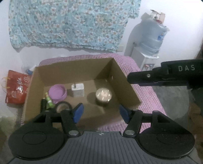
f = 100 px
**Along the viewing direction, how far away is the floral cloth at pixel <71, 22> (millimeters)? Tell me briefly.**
Estimated at 703 millimetres.

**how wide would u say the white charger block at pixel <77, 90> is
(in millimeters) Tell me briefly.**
Probably around 43 millimetres.

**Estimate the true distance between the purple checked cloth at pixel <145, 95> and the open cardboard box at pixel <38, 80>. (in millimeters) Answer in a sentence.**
I get 442 millimetres.

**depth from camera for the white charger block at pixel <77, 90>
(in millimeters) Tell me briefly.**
Estimated at 315 millimetres.

